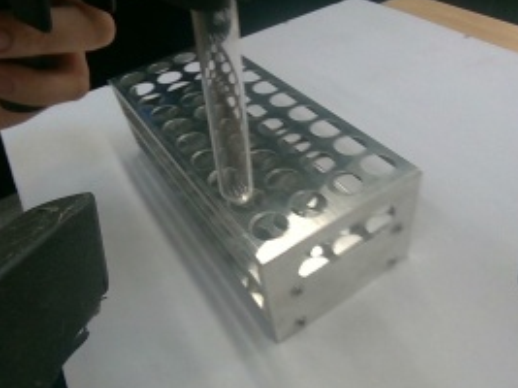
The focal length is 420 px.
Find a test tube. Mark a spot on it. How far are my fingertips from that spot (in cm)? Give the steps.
Where the fingertips would meet: at (316, 234), depth ≈ 11.2 cm
Test tube: at (216, 22), depth ≈ 13.0 cm
Forward = object depth − fingertip depth = 13.0 − 11.2 = 1.8 cm
Right of the fingertips ≈ -2.9 cm
Down from the fingertips ≈ -6.4 cm
Distance = √(forward² + right² + down²) = √(1.8² + (-2.9)² + (-6.4)²) = 7.3 cm
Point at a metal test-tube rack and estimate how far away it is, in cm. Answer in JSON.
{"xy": [305, 243], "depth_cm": 20.1}
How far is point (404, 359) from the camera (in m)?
0.225
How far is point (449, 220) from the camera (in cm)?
29.1
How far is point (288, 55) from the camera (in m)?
0.499
